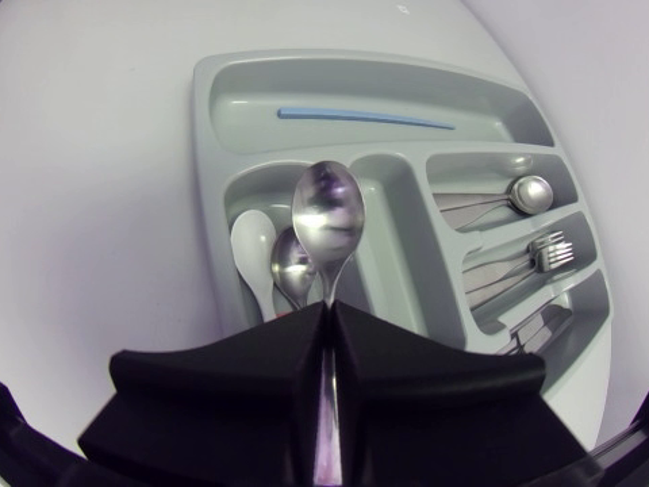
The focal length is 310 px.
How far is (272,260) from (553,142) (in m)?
0.317

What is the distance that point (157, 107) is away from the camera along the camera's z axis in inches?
6.81

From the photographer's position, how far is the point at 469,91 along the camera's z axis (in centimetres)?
25.1

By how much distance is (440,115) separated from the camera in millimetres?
269

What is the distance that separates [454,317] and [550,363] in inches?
5.62

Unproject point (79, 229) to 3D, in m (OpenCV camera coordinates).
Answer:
(-0.142, -0.006, 0.136)

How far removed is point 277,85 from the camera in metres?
0.193

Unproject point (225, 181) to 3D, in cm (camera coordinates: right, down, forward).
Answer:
(-4.8, -2.9, 14.1)

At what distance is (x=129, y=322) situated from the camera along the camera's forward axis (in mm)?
136

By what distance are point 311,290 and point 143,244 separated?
0.097 metres

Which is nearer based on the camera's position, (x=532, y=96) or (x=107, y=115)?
(x=107, y=115)

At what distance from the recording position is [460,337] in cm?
15.4

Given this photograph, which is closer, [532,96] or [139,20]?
[139,20]

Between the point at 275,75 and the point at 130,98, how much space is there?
0.347 feet

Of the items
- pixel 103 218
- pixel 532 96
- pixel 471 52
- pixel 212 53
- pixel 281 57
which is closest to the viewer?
pixel 103 218

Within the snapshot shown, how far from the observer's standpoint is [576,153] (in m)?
0.394

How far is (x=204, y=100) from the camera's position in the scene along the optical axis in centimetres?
15.1
